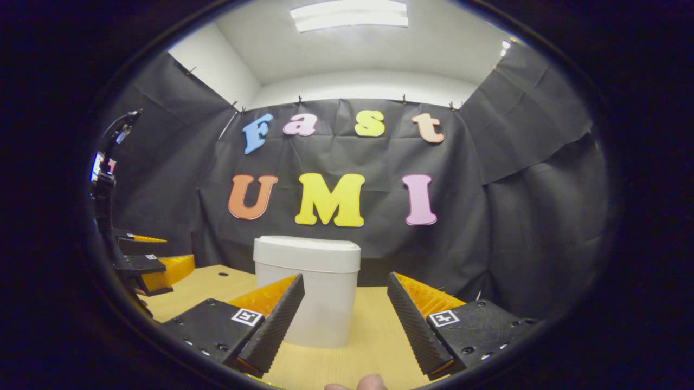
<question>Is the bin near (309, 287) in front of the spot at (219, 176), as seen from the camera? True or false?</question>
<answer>True</answer>
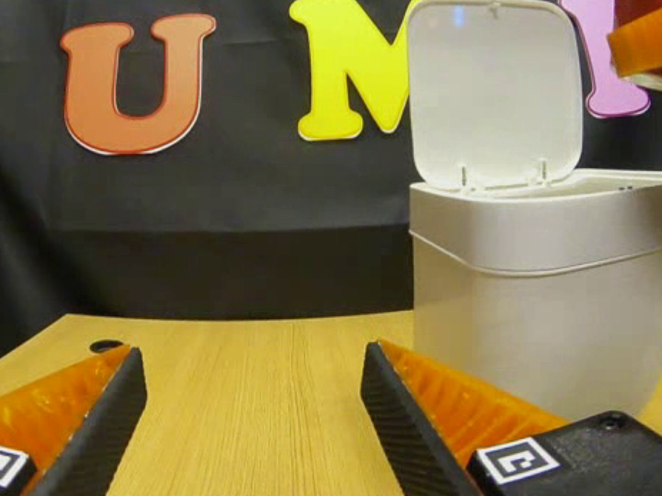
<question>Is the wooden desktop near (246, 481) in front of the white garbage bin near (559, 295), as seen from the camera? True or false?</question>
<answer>False</answer>
